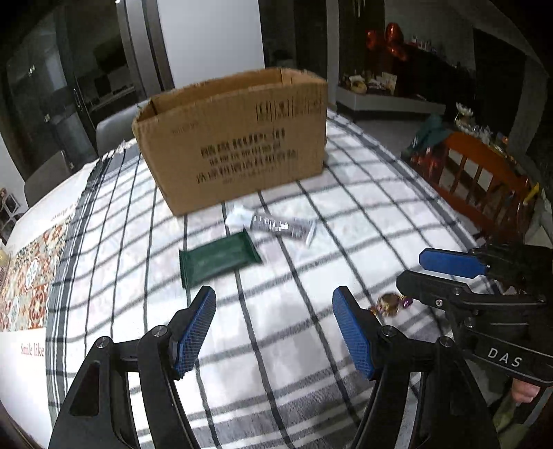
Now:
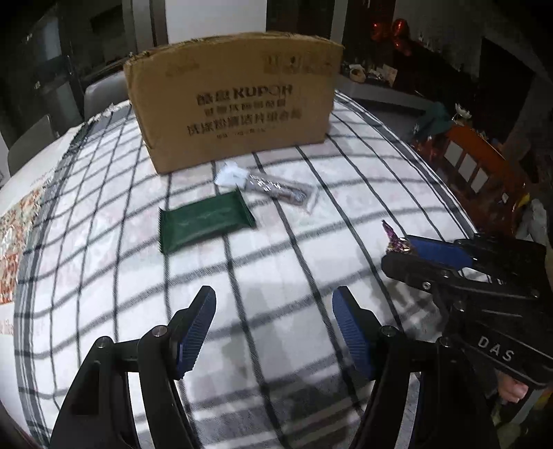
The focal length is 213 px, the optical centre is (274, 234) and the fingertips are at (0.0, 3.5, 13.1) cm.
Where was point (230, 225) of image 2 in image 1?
[240, 262]
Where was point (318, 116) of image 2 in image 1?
[312, 152]
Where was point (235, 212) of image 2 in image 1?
[244, 251]
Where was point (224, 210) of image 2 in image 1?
[234, 249]
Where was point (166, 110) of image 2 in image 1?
[175, 164]
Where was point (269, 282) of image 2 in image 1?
[274, 308]
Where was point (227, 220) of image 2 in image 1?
[238, 257]
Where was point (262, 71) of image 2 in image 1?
[255, 121]
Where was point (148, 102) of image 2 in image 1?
[158, 159]
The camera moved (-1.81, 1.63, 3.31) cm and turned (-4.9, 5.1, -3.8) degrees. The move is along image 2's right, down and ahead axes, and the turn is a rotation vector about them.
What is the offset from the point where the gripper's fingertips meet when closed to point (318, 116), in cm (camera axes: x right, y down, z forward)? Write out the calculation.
Same point in image 1: (312, 152)
Lens distortion: too large to triangulate
Depth by eye ≈ 23.7 cm
Right of the camera ≈ 5.6 cm
Down from the camera ≈ -15.2 cm
Offset = (right, down, depth) − fingertips = (5.6, -15.2, 23.7) − (0.0, 3.5, 13.1) = (5.6, -18.7, 10.6) cm
Between the fingers? no
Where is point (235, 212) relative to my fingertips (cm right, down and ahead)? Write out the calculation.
Same point in image 1: (244, 251)
Lens distortion: small
Without the rotation = (244, 251) rotated by (4.9, -5.1, 3.8) degrees = (224, 230)
Parallax in y = 230 − 212 = 18 px
Pixels from centre = 230 − 234 = -4 px
Depth = (focal length × move down − pixels from centre × move ahead) ÷ parallax = (213 × 1.63 − (-4) × 3.31) ÷ 18 = (347.19 − (-13.24)) ÷ 18 = 360.43 ÷ 18 = 20.0 cm
Right of the camera = (x − centre x) × depth ÷ focal length = (235 − 274) × 20.0 ÷ 213 = -3.7 cm
Down from the camera = (y − centre y) × depth ÷ focal length = (212 − 234) × 20.0 ÷ 213 = -2.1 cm
Offset = (right, down, depth) − fingertips = (-3.7, -2.1, 20.0) − (0.0, 3.5, 13.1) = (-3.7, -5.6, 6.9) cm
Between the fingers? no
